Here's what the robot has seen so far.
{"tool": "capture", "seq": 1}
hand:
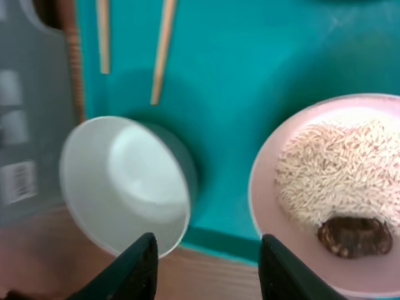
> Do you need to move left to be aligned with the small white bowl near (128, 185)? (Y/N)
Y
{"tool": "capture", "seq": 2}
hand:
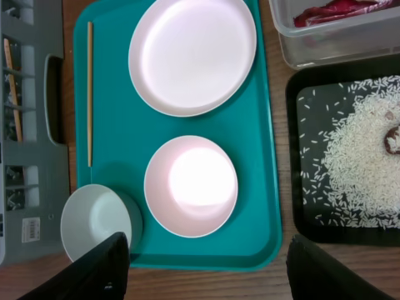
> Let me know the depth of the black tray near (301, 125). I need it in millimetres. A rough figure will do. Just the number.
328
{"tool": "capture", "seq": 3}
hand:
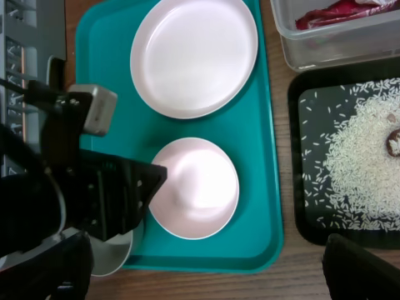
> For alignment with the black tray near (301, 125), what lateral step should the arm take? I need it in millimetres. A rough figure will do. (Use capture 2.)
113 right
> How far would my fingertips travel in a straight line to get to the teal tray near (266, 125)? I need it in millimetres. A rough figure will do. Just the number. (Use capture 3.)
264
